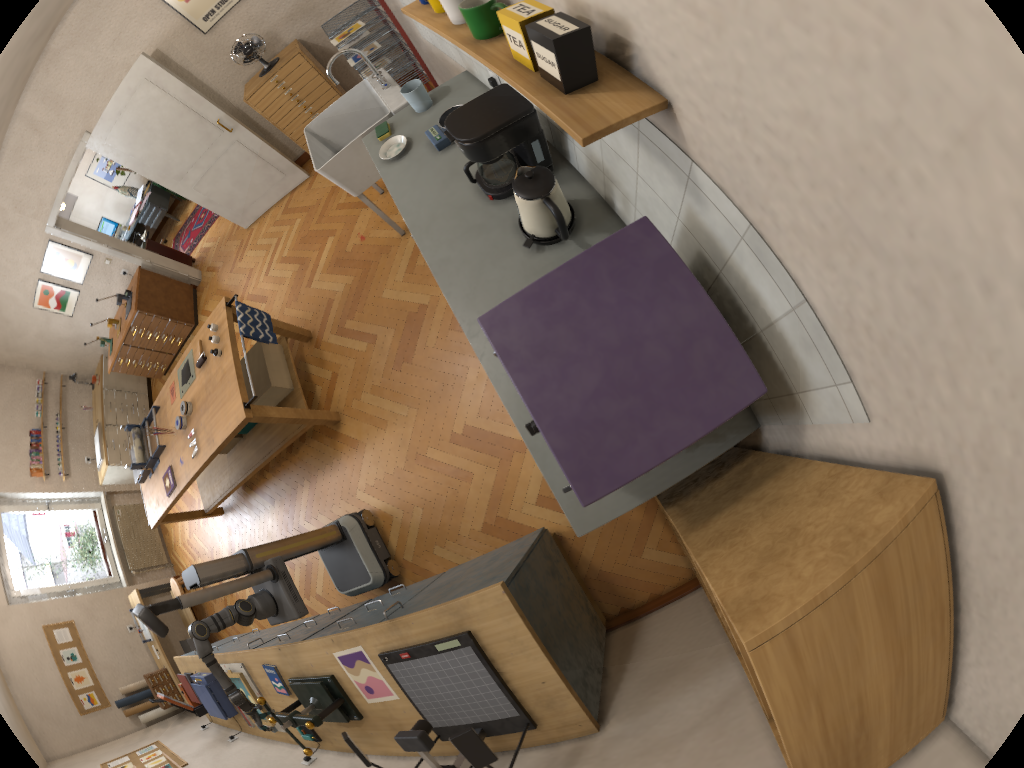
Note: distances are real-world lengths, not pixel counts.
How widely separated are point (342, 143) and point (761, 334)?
2.461 meters

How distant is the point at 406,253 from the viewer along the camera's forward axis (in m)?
2.246

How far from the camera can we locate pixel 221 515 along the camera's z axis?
255.2 centimetres

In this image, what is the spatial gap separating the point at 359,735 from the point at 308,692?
0.331 m

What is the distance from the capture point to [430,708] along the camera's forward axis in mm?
980

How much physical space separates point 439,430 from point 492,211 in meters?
1.279

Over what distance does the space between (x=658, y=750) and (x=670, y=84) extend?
157.9 centimetres

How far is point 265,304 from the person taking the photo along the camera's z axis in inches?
102.95

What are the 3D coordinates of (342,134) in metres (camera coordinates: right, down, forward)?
(-1.067, -1.571, 1.766)

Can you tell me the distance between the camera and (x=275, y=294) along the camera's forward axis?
258.8 centimetres

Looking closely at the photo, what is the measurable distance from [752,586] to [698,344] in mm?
402

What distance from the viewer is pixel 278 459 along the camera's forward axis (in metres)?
2.381

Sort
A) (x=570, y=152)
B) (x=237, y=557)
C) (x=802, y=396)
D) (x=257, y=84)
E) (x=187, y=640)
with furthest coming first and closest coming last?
1. (x=187, y=640)
2. (x=257, y=84)
3. (x=237, y=557)
4. (x=570, y=152)
5. (x=802, y=396)

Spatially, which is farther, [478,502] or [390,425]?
[390,425]

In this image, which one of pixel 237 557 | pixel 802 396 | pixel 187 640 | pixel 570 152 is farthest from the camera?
pixel 187 640

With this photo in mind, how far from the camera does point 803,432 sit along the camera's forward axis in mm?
631

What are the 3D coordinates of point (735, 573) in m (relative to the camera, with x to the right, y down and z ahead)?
(0.347, 0.294, 0.443)

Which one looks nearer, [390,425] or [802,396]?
[802,396]

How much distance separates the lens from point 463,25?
22.70 inches

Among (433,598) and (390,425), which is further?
(390,425)

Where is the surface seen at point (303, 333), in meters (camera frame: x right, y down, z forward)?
(-1.480, -0.359, 2.303)

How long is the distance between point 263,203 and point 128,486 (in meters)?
4.004

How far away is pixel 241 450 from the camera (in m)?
2.233
